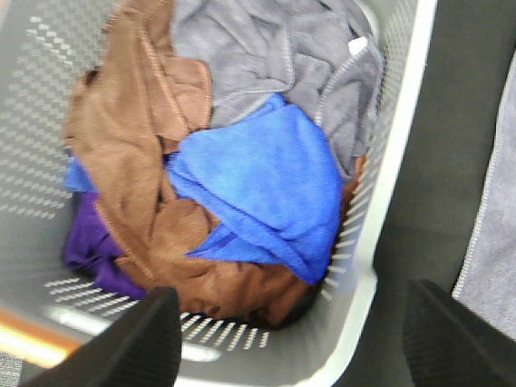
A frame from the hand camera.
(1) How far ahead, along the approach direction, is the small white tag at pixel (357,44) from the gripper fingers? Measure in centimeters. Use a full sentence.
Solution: In the pointing direction, the distance still to close between the jaws and the small white tag at pixel (357,44) is 32.4 centimeters.
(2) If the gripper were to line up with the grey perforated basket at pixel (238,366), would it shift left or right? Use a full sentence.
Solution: Relative to the gripper, the grey perforated basket at pixel (238,366) is on the left.
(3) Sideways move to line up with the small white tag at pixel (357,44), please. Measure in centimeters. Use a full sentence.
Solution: Relative to the jaws, the side-to-side position of the small white tag at pixel (357,44) is 6.7 centimeters right.
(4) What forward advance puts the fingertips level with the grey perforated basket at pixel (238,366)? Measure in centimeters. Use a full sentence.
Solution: The forward distance from the fingertips along the gripper's pointing direction to the grey perforated basket at pixel (238,366) is 11.9 centimeters.
